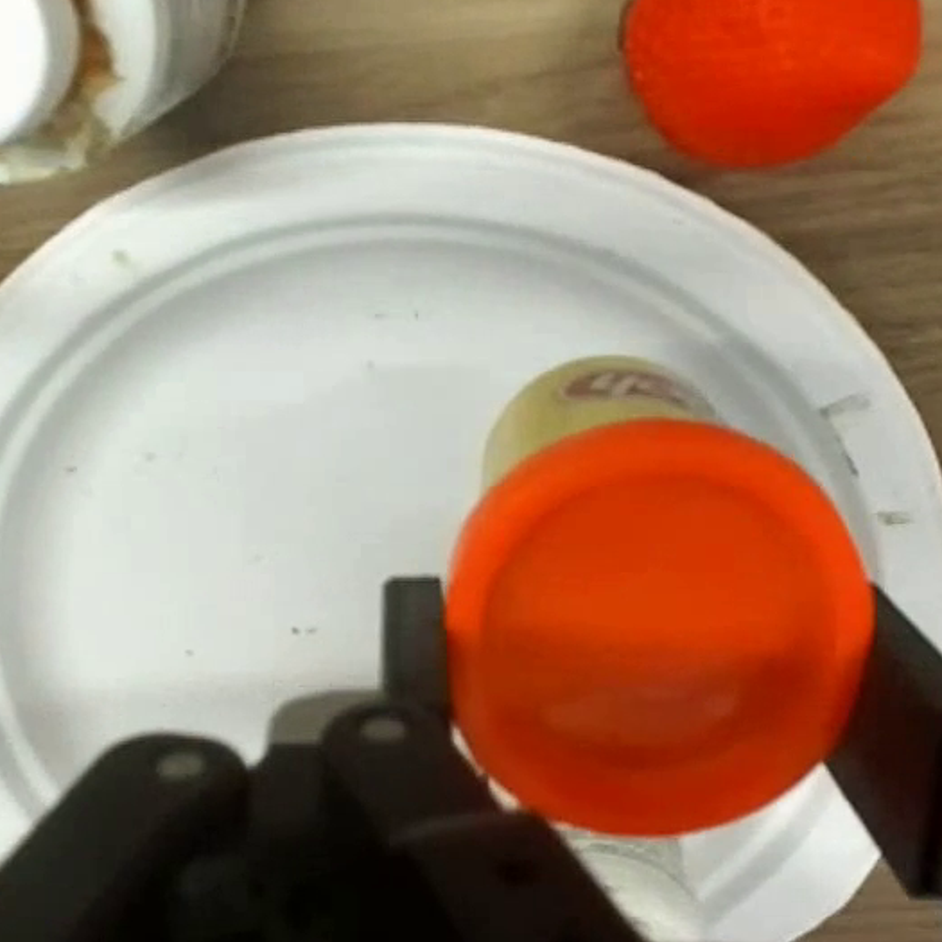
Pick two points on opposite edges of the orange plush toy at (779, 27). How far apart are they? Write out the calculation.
Physical size: about 4.5 cm
Edge pixels: (623, 27), (921, 27)
Apparent size = 921 - 623 = 298 px
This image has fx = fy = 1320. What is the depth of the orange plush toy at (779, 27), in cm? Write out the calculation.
Distance = focal length * physical size / apparent size = 1320 * 4.5 / 298 = 19.9 cm
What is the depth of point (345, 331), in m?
0.26
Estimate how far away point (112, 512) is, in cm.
27.7
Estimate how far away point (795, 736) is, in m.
0.15
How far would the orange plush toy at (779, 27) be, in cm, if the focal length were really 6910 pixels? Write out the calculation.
Distance = focal length * physical size / apparent size = 6910 * 4.5 / 298 = 104.3 cm
